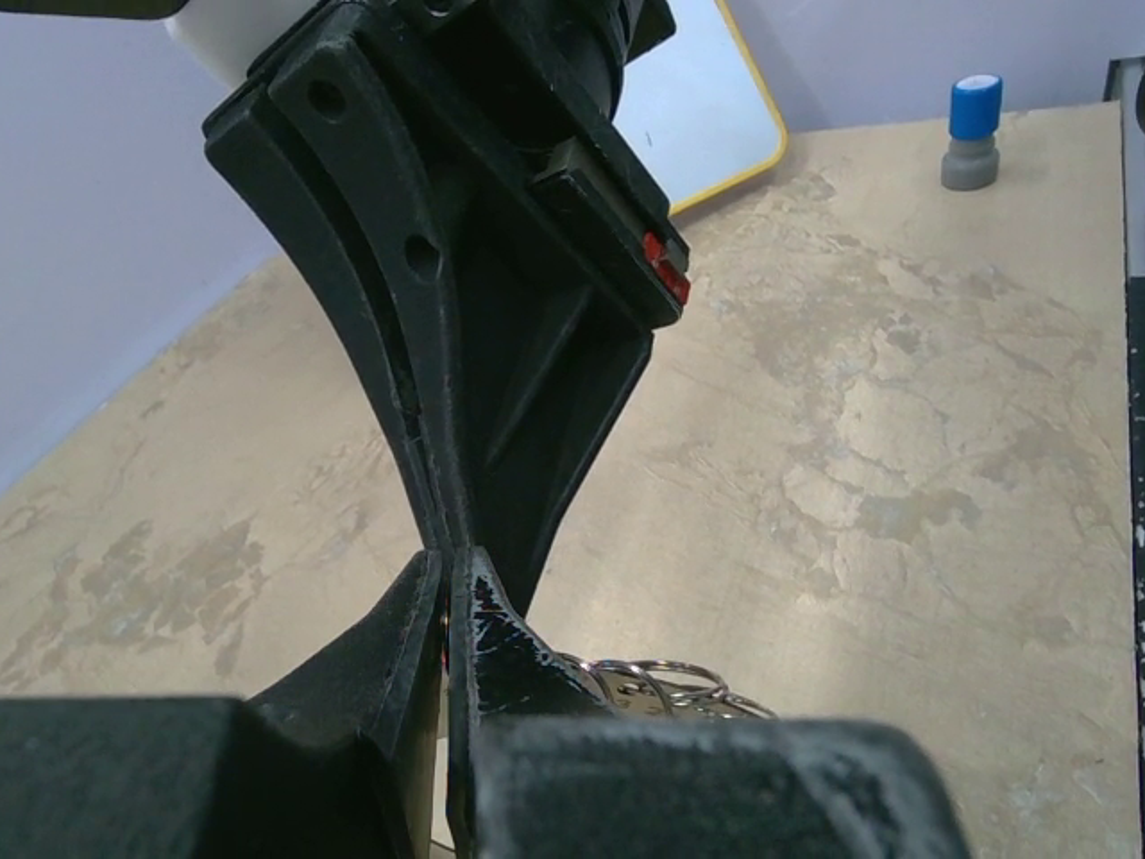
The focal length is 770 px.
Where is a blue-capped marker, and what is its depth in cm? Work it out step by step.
Pixel: (968, 170)
Endpoints: (969, 191), (975, 76)
Size in the image = sqrt((975 - 969)^2 + (191 - 76)^2) = 115 px
Actual size ≈ 6.9 cm
Distance = focal length * actual size / size in the image = 770 * 6.9 / 115 = 46.2 cm
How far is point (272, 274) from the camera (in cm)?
75.8
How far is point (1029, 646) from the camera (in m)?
0.277
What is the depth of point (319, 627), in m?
0.393
